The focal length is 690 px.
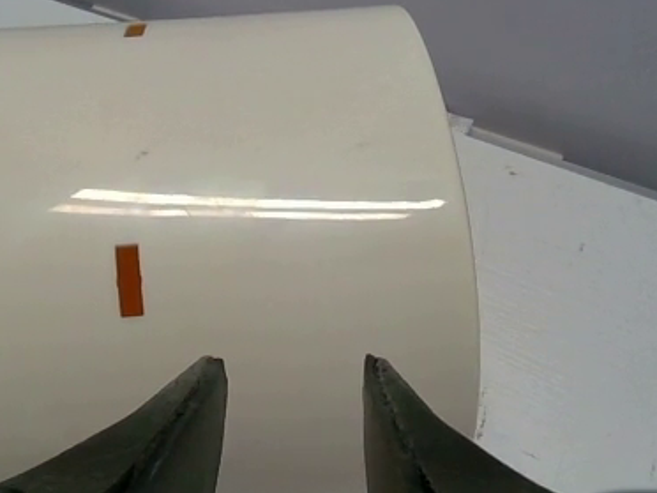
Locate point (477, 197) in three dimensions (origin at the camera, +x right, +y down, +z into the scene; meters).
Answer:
(0.114, -0.037, 0.532)

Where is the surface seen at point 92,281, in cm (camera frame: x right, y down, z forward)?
(-7.1, 1.1, 20.8)

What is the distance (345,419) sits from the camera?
0.733ft

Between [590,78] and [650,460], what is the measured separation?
0.274 metres

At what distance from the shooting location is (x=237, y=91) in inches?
9.47

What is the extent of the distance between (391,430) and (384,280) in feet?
0.381

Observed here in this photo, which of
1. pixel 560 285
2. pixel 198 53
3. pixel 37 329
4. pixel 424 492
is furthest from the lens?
pixel 560 285

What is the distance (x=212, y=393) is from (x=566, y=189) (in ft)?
1.505

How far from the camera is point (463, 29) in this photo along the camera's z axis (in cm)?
53.4

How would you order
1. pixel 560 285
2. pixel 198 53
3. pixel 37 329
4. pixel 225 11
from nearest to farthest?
pixel 37 329 → pixel 198 53 → pixel 560 285 → pixel 225 11

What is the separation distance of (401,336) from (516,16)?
14.38 inches

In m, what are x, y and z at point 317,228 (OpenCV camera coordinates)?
(-0.004, -0.005, 0.218)

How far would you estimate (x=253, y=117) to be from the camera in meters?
0.234

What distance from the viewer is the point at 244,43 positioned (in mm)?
261

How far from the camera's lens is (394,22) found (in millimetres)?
271

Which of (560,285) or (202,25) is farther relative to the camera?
(560,285)

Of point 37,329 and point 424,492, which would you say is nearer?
point 424,492

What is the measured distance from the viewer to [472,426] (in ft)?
0.747

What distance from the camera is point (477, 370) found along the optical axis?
0.225 m

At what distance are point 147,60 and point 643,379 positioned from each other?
366 mm

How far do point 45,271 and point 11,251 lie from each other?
0.012 metres

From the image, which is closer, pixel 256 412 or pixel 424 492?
pixel 424 492

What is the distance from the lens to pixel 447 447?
0.309ft
